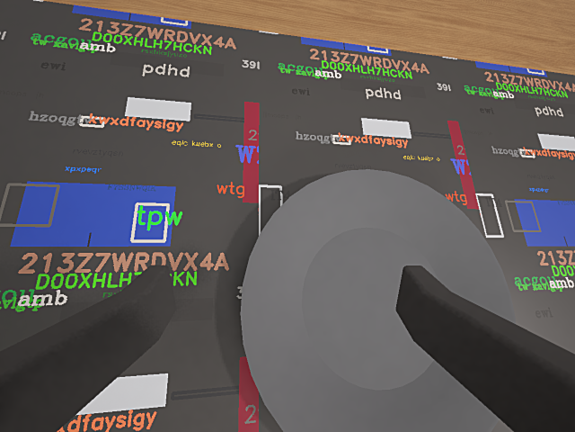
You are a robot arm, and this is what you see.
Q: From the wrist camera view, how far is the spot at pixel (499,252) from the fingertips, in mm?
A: My estimate: 245 mm.
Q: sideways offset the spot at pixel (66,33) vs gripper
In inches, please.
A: Probably 7.6 in to the left.
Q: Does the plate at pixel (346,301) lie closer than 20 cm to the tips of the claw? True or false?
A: true
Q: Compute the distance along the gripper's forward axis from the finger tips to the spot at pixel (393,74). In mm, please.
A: Roughly 236 mm.
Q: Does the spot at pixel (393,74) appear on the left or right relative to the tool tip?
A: Right, that's it.
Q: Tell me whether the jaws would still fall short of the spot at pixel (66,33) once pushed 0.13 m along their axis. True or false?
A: true
